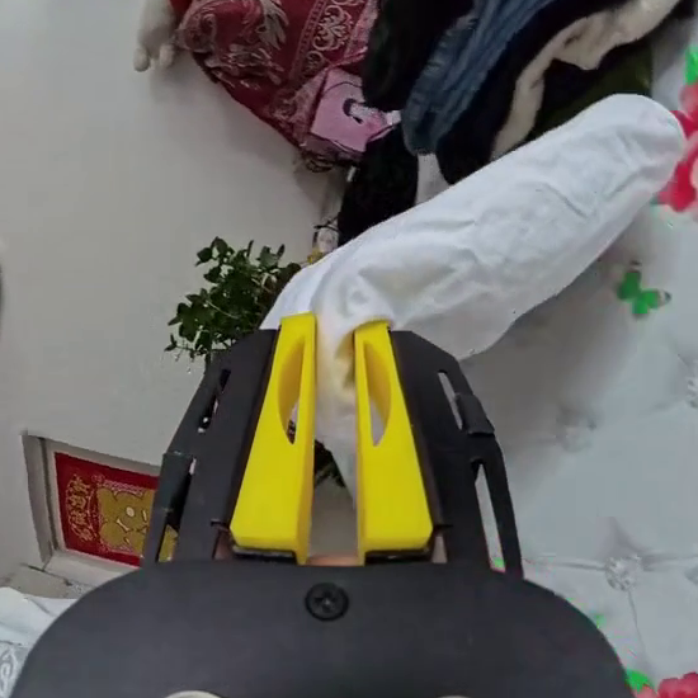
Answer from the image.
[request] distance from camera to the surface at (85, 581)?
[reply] 139.5 centimetres
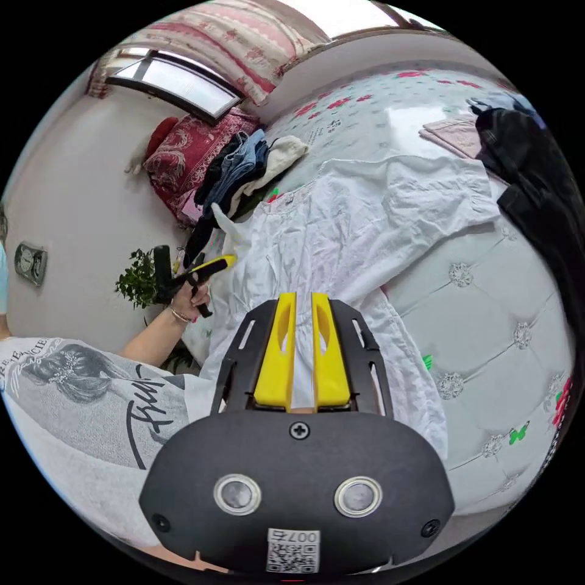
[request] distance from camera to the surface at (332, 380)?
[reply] 6.4 centimetres
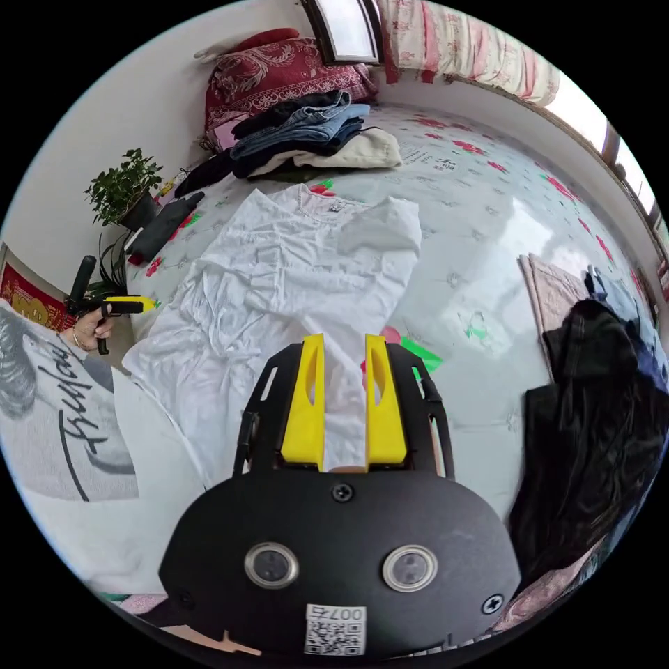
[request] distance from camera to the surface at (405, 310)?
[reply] 27.1 centimetres
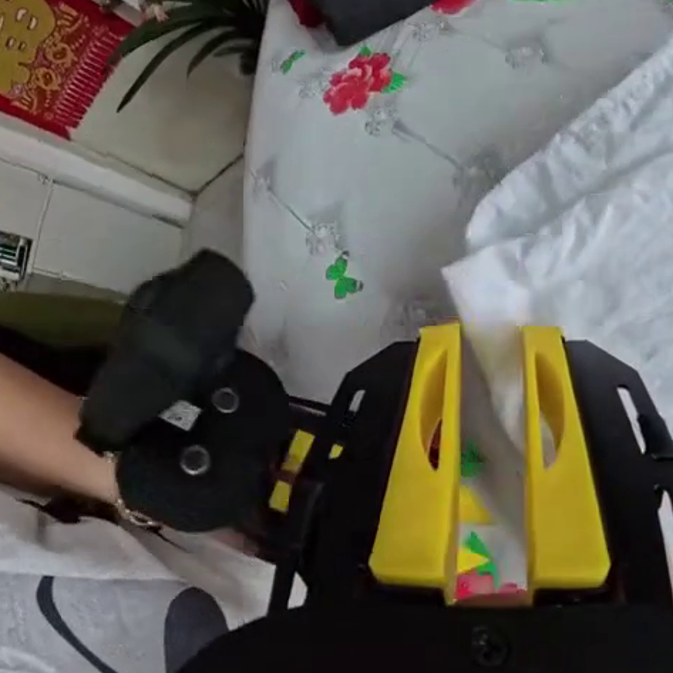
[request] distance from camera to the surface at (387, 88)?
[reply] 30.1 centimetres
